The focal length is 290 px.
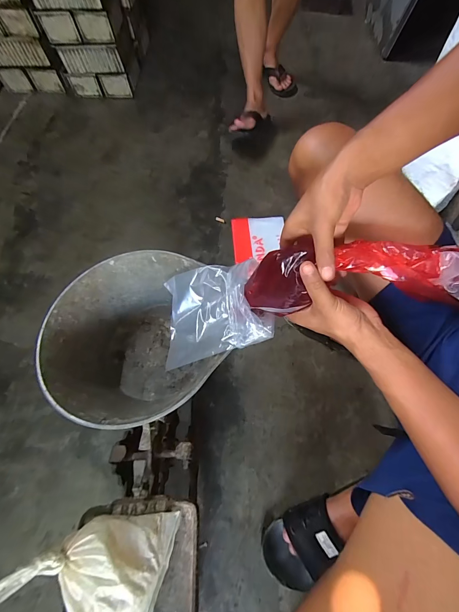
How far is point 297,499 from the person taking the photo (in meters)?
0.560

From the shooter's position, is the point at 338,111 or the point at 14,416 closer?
the point at 14,416

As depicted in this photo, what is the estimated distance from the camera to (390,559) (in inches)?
10.44

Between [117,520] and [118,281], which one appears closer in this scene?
[117,520]

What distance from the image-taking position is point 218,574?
0.520 meters

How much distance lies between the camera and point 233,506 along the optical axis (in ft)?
1.846

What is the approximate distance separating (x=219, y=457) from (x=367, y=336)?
416mm

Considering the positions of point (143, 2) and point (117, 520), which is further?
point (143, 2)

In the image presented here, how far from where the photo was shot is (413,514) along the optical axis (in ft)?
0.961

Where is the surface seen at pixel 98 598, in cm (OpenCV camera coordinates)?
(-13.9, 31.9, 36.1)

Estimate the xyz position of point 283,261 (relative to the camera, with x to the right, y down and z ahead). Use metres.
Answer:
(0.066, -0.054, 0.335)

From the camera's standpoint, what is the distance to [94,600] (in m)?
0.361

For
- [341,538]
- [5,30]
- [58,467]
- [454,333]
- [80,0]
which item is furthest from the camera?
[5,30]

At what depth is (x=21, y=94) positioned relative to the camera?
4.243 feet

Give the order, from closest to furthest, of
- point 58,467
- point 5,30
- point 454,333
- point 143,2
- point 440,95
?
point 440,95 → point 454,333 → point 58,467 → point 5,30 → point 143,2

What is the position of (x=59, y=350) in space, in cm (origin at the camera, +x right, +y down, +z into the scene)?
(-23.2, 5.8, 44.5)

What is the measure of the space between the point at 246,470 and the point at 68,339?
15.56 inches

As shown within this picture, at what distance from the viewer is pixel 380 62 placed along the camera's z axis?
123.9cm

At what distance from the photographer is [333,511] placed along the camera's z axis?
495 mm

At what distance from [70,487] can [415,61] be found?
6.499 ft

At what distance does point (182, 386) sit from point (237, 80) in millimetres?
1354

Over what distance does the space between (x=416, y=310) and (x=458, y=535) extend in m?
0.259

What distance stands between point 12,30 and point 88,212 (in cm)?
82.2
